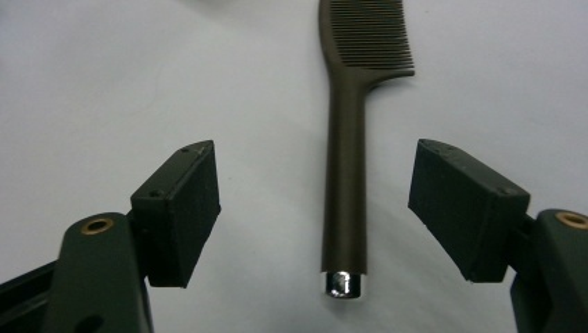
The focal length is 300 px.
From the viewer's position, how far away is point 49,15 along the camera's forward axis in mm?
262

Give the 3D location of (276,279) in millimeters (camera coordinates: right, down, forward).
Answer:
(-7, 50, 134)

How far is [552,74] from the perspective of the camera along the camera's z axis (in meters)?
0.15

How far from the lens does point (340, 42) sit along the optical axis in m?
0.18

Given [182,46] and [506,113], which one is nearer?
[506,113]

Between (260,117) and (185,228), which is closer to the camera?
(185,228)

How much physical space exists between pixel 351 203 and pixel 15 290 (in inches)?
4.29

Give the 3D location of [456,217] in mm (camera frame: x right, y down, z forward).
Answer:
(45, 14, 82)

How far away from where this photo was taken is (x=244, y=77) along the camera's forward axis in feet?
0.61

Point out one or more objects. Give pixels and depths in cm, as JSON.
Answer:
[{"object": "comb", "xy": [346, 149], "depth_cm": 14.5}]

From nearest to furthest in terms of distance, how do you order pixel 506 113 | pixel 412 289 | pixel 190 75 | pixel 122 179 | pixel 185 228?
pixel 185 228, pixel 412 289, pixel 506 113, pixel 122 179, pixel 190 75

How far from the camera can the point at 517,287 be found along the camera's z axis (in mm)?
70

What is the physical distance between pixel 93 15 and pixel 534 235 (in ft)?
1.04

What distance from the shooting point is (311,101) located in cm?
16.9

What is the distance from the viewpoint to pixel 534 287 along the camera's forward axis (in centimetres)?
6.5

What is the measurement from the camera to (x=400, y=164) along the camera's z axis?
145 mm

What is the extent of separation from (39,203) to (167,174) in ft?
0.52
